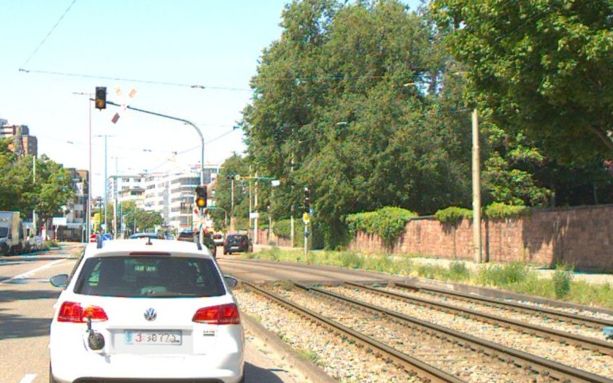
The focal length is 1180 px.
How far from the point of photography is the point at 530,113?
3842cm

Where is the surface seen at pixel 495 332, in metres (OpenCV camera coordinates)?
(2.96, 2.13, 19.02)

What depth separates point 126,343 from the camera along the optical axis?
9.47 m

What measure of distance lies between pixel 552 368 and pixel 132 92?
29.7 metres

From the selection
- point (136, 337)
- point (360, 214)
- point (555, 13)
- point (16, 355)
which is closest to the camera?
point (136, 337)

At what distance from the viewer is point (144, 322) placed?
9.67m

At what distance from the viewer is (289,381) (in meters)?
12.3

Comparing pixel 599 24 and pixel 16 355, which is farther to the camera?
pixel 599 24

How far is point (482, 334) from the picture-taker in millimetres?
18442

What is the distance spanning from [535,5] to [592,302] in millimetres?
11611

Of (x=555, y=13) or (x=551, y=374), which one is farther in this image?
(x=555, y=13)

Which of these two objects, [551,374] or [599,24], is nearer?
[551,374]

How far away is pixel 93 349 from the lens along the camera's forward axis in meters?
9.26

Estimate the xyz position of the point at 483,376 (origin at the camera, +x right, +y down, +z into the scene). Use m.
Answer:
(1.98, 1.99, 13.57)

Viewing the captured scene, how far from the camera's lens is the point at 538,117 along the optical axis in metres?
38.1

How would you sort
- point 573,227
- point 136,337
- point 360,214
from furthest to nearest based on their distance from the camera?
1. point 360,214
2. point 573,227
3. point 136,337

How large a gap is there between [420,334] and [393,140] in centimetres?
6124

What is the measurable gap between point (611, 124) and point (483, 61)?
6.14m

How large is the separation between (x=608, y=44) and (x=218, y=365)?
2705 cm

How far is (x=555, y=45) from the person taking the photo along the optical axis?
106 feet

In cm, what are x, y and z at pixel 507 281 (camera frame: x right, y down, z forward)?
(478, 208, 2896)

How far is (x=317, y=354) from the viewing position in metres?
14.2

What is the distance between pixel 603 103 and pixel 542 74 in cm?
564
